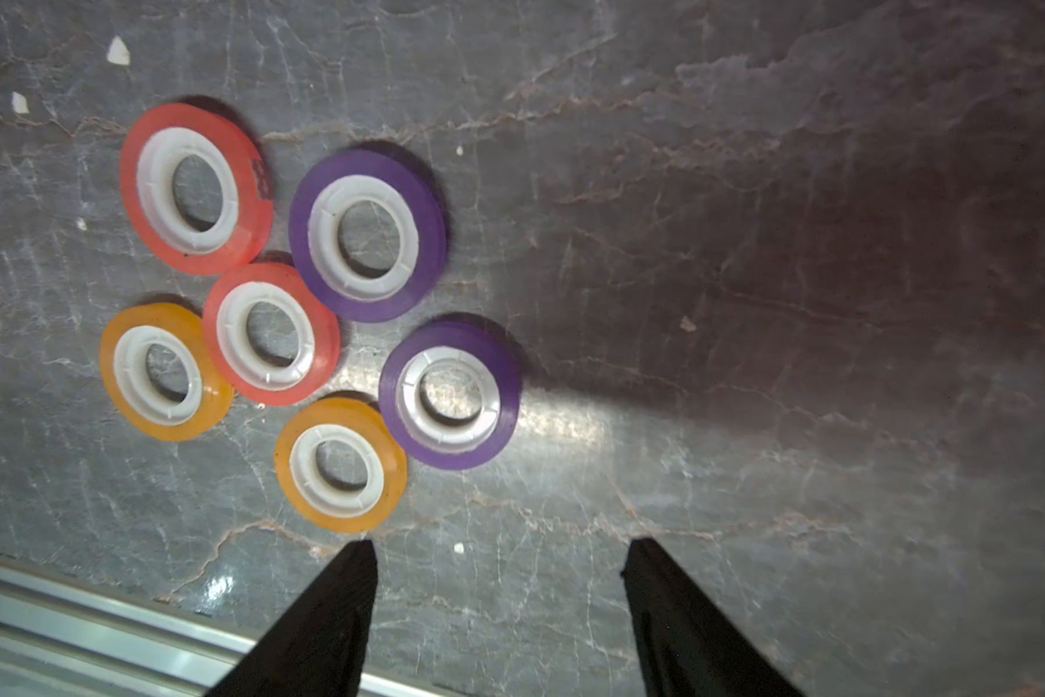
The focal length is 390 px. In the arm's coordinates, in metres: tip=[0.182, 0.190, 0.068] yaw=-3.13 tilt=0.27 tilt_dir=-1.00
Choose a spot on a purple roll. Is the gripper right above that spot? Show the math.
Purple roll: pixel (353, 178)
Going straight down, the gripper lands at: (520, 441)
Offset right in the picture ≈ -0.057 m
Offset up in the picture ≈ 0.091 m
Picture right, in the arm's axes = (cos(yaw), sin(yaw)) = (cos(-3.13), sin(-3.13)) = (-1.000, -0.012)
Picture up, in the arm's axes = (-sin(yaw), cos(yaw)) = (0.012, -1.000)
Move = offset right × picture right + offset up × picture up = -0.057 × (-1.000, -0.012) + 0.091 × (0.012, -1.000) = (0.058, -0.090) m
Target = tip + move = (0.182, 0.190) + (0.058, -0.090) = (0.240, 0.100) m
Length of the move = √(0.058² + (-0.090)²) = 0.107 m
Lined up (within 0.02 m)? 0.107 ≥ 0.02, so no
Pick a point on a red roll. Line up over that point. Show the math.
Red roll: pixel (267, 383)
Going straight down, the gripper lands at: (520, 441)
Offset right in the picture ≈ -0.101 m
Offset up in the picture ≈ 0.020 m
Picture right, in the arm's axes = (cos(yaw), sin(yaw)) = (cos(-3.13), sin(-3.13)) = (-1.000, -0.012)
Picture up, in the arm's axes = (-sin(yaw), cos(yaw)) = (0.012, -1.000)
Move = offset right × picture right + offset up × picture up = -0.101 × (-1.000, -0.012) + 0.020 × (0.012, -1.000) = (0.101, -0.019) m
Target = tip + move = (0.182, 0.190) + (0.101, -0.019) = (0.283, 0.171) m
Length of the move = √(0.101² + (-0.019)²) = 0.103 m
Lined up before moving (within 0.02 m)? 0.103 ≥ 0.02, so no
